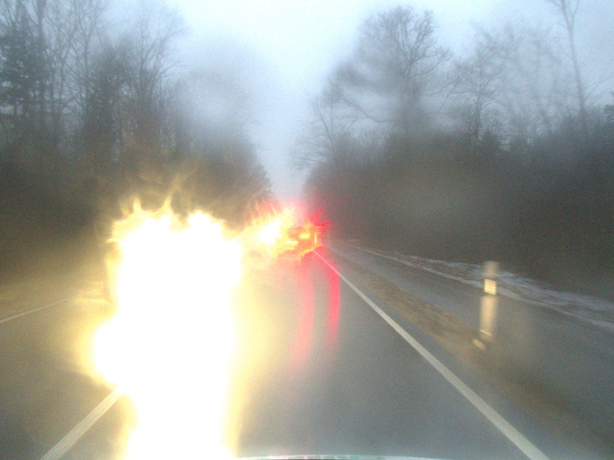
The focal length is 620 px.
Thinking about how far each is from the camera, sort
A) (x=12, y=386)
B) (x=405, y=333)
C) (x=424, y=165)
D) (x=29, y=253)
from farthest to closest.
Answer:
(x=424, y=165)
(x=29, y=253)
(x=405, y=333)
(x=12, y=386)

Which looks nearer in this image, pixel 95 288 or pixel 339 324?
pixel 339 324

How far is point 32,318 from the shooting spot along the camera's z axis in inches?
447

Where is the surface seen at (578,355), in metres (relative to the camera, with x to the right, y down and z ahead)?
(3.59, 1.58, 8.20)

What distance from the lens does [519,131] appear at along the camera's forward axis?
87.5ft

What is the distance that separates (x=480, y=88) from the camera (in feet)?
86.9

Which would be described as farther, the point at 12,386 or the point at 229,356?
the point at 229,356

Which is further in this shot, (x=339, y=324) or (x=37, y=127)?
(x=37, y=127)

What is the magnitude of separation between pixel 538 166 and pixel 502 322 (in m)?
19.0

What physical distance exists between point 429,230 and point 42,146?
26.4m

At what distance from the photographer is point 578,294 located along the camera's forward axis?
16.7 meters

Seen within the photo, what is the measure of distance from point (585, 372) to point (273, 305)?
1911 cm

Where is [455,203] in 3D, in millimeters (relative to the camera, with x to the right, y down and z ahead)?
(10760, -1829, 44987)

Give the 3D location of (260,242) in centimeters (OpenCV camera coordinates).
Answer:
(-193, 52, 2588)

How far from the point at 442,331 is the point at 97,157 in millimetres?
33922

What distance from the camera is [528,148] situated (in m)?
26.5

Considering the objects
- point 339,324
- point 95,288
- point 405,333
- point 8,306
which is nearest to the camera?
point 405,333

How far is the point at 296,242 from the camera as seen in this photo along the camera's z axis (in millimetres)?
25928

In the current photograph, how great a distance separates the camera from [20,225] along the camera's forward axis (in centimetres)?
2447

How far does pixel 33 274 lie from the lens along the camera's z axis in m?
23.9

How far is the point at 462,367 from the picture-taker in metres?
7.08

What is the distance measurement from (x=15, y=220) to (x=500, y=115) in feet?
64.1

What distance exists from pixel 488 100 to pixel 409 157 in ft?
59.9
